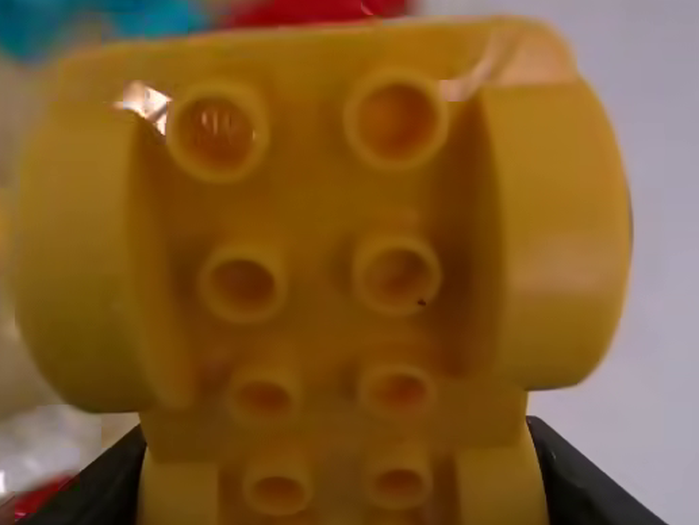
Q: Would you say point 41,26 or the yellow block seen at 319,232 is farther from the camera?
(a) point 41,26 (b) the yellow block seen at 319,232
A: a
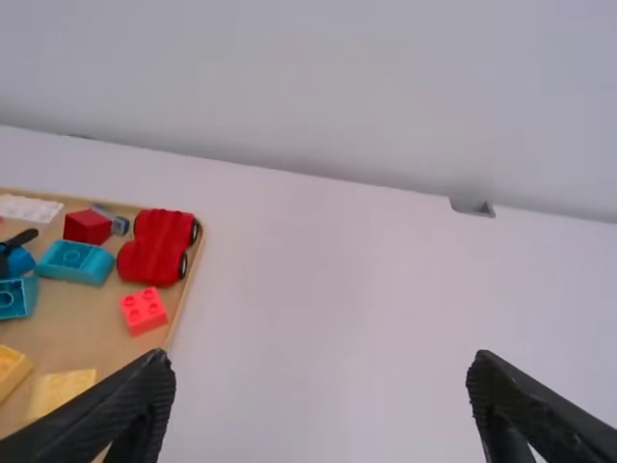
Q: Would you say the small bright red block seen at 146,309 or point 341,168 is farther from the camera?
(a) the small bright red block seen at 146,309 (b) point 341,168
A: b
